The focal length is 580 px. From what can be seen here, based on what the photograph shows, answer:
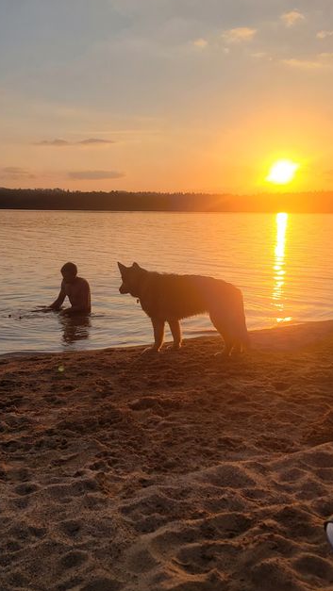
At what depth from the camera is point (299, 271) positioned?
23053mm

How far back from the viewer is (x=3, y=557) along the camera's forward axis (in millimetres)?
3631

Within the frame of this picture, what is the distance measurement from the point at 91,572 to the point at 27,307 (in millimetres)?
12257

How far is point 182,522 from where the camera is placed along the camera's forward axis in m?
4.00

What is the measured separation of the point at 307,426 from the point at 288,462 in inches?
40.0

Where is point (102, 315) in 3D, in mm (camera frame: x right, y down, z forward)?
(-1591, 489, 14383)

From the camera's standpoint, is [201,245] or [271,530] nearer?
[271,530]

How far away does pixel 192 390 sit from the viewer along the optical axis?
7242mm

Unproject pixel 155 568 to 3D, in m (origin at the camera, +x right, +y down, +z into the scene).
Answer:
(-0.07, 1.62, 3.48)

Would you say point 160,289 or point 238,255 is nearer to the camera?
point 160,289

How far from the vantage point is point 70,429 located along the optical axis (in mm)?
5794

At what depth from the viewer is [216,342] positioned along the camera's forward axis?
1077cm

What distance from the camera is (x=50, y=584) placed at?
11.1 feet

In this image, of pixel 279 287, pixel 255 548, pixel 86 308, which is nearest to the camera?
pixel 255 548

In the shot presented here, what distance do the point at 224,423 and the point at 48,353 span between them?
5101 millimetres

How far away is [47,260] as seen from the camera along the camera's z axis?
26344mm

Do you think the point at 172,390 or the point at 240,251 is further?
the point at 240,251

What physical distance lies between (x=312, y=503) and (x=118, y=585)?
165cm

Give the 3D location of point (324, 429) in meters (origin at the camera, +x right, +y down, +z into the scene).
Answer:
(1.56, 1.33, 5.78)

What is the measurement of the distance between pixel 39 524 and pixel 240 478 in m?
1.63

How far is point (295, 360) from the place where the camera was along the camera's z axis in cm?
904

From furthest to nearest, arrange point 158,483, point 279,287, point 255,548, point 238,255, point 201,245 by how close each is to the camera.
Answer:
point 201,245 → point 238,255 → point 279,287 → point 158,483 → point 255,548

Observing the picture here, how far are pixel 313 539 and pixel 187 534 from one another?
2.71ft
